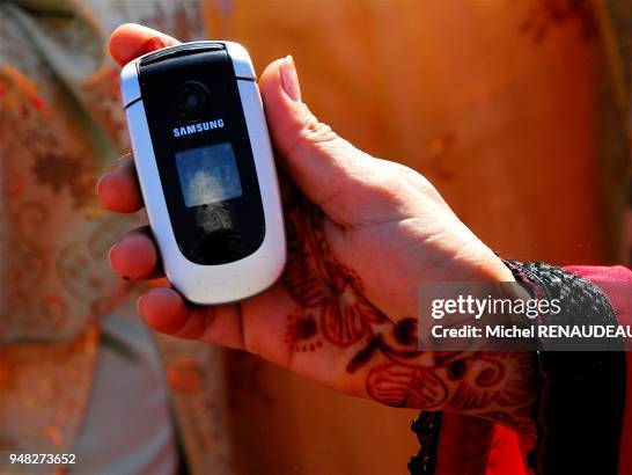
- What's your best estimate of how long the flip phone @ (x=206, y=169) is?
[1] 189 mm
[2] 89 mm
- 2
- will need to grip the flip phone @ (x=206, y=169), how wide is it
[1] 45 mm
[2] 29 mm
[3] 18 mm
- 1
- So how far away from us is the flip phone @ (x=206, y=169) in this picture?
[1] 2415 mm
[2] 450 mm
[3] 788 mm
[4] 1380 mm
- 2
